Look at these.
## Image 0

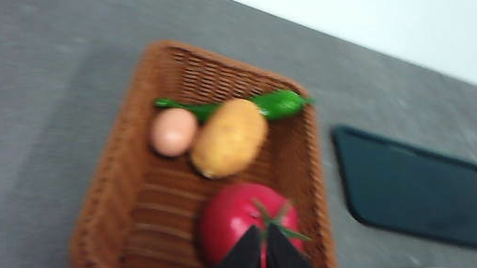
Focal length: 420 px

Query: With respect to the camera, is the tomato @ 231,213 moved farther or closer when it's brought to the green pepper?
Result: farther
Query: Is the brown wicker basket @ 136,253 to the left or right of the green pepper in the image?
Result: left
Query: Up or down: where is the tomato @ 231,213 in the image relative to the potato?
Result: down
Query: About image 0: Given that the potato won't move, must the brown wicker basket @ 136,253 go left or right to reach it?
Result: right
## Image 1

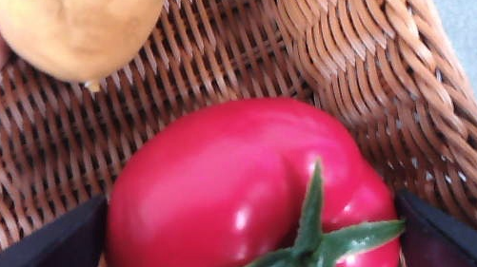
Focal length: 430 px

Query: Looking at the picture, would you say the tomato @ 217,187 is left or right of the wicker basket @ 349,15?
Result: left
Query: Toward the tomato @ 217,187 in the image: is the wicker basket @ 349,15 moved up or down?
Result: down
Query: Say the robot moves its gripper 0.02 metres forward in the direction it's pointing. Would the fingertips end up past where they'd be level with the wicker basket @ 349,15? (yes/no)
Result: no
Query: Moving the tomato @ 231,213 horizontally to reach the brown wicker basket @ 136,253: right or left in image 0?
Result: left
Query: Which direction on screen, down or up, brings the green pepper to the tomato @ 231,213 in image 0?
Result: down
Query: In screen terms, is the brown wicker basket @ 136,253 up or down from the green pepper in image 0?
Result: down
